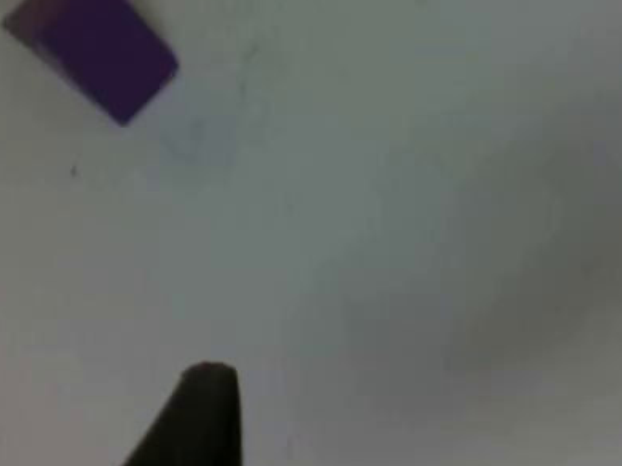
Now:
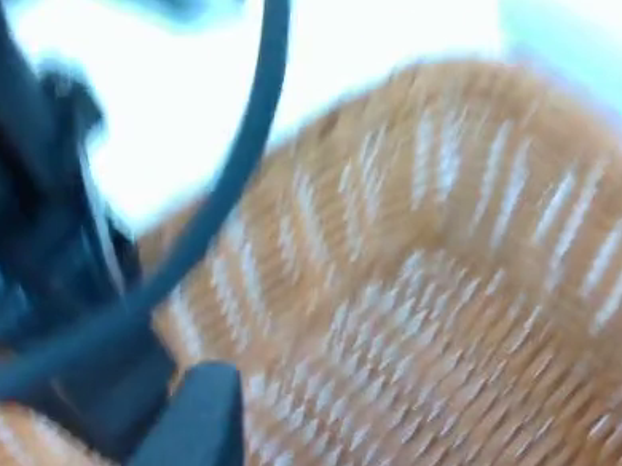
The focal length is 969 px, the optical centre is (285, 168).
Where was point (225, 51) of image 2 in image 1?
out of view
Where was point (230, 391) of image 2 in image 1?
on the gripper
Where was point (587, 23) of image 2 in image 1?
out of view
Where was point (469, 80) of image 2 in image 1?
out of view
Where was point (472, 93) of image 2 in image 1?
out of view
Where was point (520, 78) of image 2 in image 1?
out of view
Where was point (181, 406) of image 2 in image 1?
on the gripper
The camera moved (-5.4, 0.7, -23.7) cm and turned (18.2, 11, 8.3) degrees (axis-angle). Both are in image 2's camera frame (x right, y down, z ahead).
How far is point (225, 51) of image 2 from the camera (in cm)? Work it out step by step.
Match in image 1: out of view, so can't triangulate
Depth by eye ≈ 68.6 cm
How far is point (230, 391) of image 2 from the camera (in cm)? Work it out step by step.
Match in image 1: it moves with the camera, so can't triangulate
Depth by eye ≈ 10.7 cm
